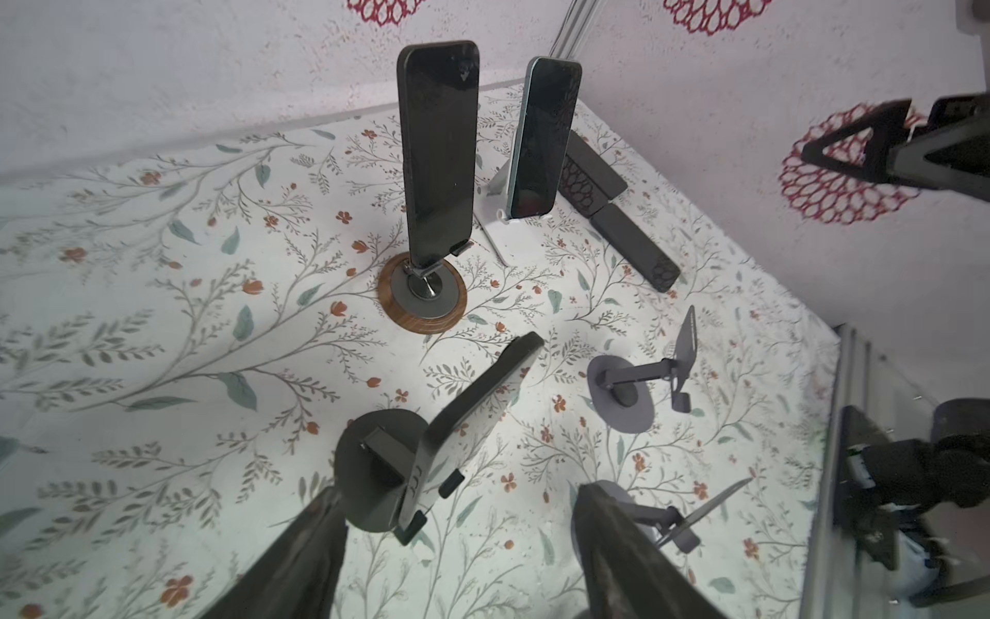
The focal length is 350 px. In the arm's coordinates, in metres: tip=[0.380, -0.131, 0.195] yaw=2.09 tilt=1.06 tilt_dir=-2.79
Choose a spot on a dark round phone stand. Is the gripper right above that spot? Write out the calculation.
Dark round phone stand: pixel (369, 471)
Going straight down, the gripper lands at: (384, 531)
Gap right in the image ≈ -0.016 m
Gap up in the image ≈ 0.037 m
Image right, in the arm's axes = (cos(yaw), sin(yaw)) = (cos(2.09), sin(2.09)) = (-0.496, 0.868)
Image up, in the arm's axes = (-sin(yaw), cos(yaw)) = (-0.868, -0.496)
Move = gap right · image right + gap up · image up = -0.016 · (-0.496, 0.868) + 0.037 · (-0.868, -0.496) = (-0.024, -0.032) m
Target = tip + move = (0.380, -0.131) + (-0.024, -0.032) = (0.356, -0.163) m
Length of the move = √((-0.024)² + (-0.032)²) = 0.040 m
Lined up (within 0.02 m)? 0.040 ≥ 0.02, so no
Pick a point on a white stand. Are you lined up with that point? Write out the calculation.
White stand: pixel (517, 239)
Going straight down, the gripper lands at: (384, 531)
Gap right in the image ≈ 0.131 m
Gap up in the image ≈ 0.298 m
Image right, in the arm's axes = (cos(yaw), sin(yaw)) = (cos(2.09), sin(2.09)) = (-0.496, 0.868)
Image up, in the arm's axes = (-sin(yaw), cos(yaw)) = (-0.868, -0.496)
Move = gap right · image right + gap up · image up = 0.131 · (-0.496, 0.868) + 0.298 · (-0.868, -0.496) = (-0.324, -0.034) m
Target = tip + move = (0.380, -0.131) + (-0.324, -0.034) = (0.056, -0.165) m
Length of the move = √((-0.324)² + (-0.034)²) = 0.326 m
Lined up (within 0.02 m)? 0.326 ≥ 0.02, so no
